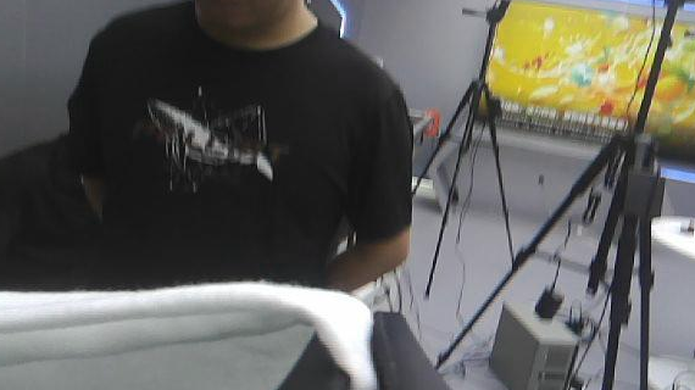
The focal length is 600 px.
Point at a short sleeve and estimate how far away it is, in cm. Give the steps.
Pixel: (379, 180)
Endpoints: (379, 240), (381, 105)
Apparent span = sqrt((381 - 379)**2 + (240 - 105)**2) = 135 px
Real span ~ 17.7 cm
Distance = focal length * real span / apparent span = 600 * 17.7 / 135 = 78.7 cm
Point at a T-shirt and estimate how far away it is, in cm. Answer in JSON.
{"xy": [233, 156], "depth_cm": 69.3}
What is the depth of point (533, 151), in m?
5.227
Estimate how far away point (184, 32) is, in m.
0.694
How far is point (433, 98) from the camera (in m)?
5.063
